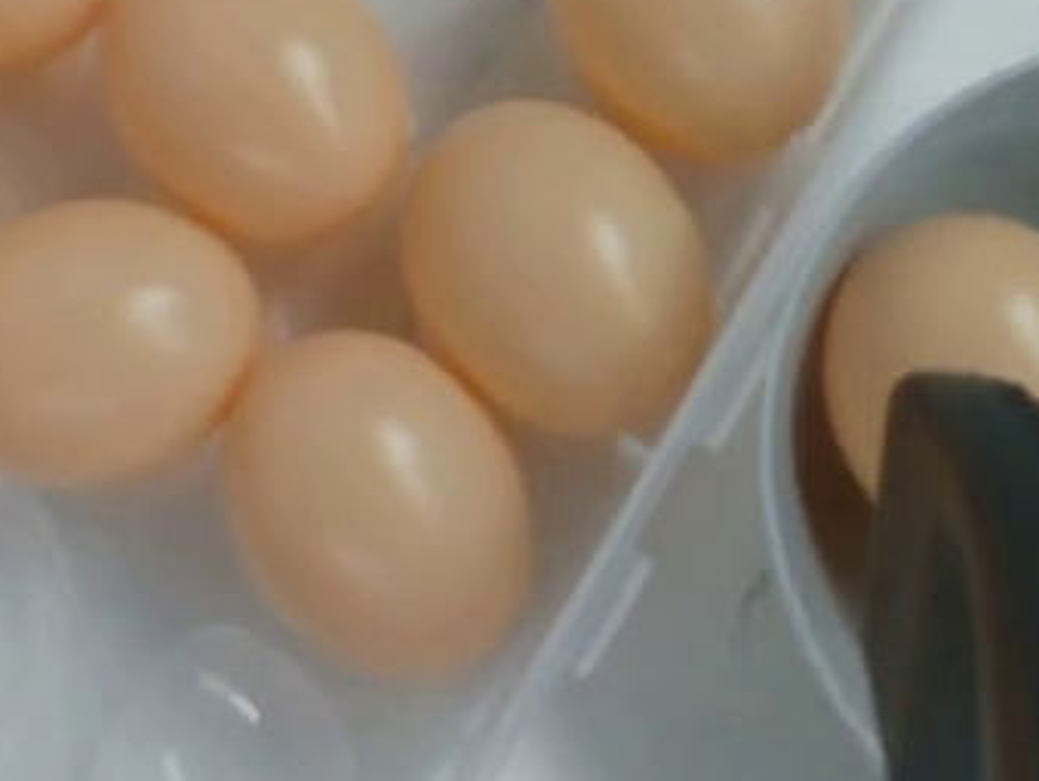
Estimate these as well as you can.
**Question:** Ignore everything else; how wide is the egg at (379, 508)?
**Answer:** 43 millimetres

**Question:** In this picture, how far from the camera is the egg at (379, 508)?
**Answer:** 256 millimetres

